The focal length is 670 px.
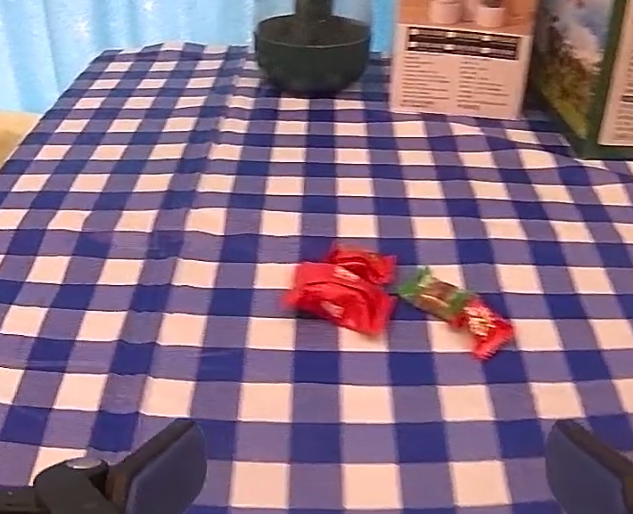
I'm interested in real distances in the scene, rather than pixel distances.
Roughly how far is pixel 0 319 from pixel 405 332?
10.46 inches

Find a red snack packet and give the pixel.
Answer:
(344, 294)

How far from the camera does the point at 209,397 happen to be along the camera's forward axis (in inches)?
14.43

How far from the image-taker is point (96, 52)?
105.9 cm

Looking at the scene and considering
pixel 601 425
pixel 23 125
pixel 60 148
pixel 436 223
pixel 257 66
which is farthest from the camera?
pixel 23 125

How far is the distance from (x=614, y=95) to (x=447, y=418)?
36.3 centimetres

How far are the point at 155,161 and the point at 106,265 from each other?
0.141 meters

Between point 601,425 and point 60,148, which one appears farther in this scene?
point 60,148

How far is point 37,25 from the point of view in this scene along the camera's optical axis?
107.4cm

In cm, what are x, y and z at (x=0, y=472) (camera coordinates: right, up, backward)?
(-17.2, -11.4, -31.8)

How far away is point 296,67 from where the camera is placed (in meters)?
0.660

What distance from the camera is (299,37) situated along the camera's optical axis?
661 mm

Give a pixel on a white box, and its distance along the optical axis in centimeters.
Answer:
(466, 16), 59.4 centimeters

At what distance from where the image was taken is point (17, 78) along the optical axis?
116.5 centimetres

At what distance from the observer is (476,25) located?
0.597 metres

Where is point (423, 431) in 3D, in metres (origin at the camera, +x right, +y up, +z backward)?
(0.057, -0.095, -0.350)

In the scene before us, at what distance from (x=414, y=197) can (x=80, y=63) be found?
79.2cm

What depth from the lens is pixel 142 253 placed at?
1.531 ft

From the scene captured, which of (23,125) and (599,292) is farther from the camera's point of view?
(23,125)

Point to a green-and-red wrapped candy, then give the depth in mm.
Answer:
(454,309), 412 mm
